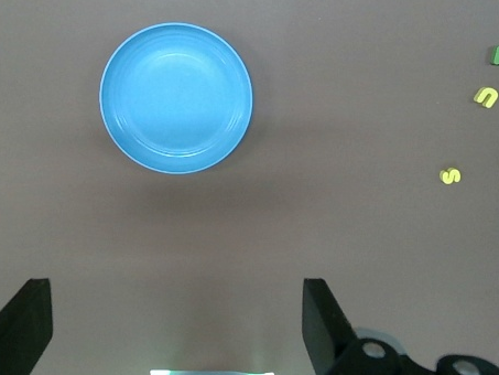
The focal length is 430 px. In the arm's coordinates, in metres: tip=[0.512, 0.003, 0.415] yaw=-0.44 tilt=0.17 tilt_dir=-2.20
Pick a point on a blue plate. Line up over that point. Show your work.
Blue plate: at (175, 96)
Going straight down, the gripper lands at: (206, 95)
Offset right in the picture ≈ -0.040 m
Offset up in the picture ≈ -0.001 m
Picture right, in the arm's axes = (cos(yaw), sin(yaw)) = (cos(-0.44), sin(-0.44)) = (0.905, -0.426)
Picture up, in the arm's axes = (-sin(yaw), cos(yaw)) = (0.426, 0.905)
Move = offset right · picture right + offset up · picture up = -0.040 · (0.905, -0.426) + (-0.001) · (0.426, 0.905) = (-0.037, 0.016) m
Goal = tip + move = (0.512, 0.003) + (-0.037, 0.016) = (0.475, 0.019) m
Length of the move = √((-0.037)² + 0.016²) = 0.040 m
Already lined up (within 0.02 m)? 0.040 ≥ 0.02, so no
